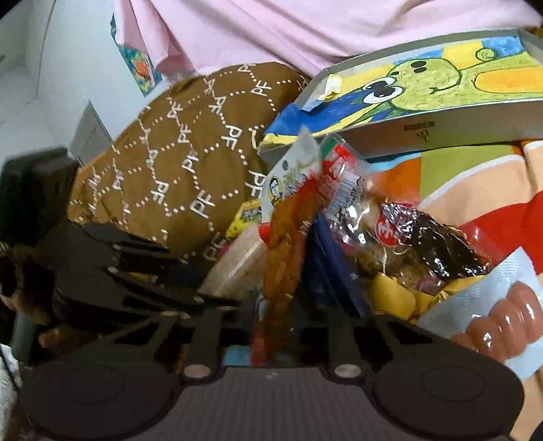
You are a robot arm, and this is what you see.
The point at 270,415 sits 1.6 inches from the camera.
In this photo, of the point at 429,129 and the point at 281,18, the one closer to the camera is the point at 429,129.
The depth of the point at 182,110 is 16.0 inches.
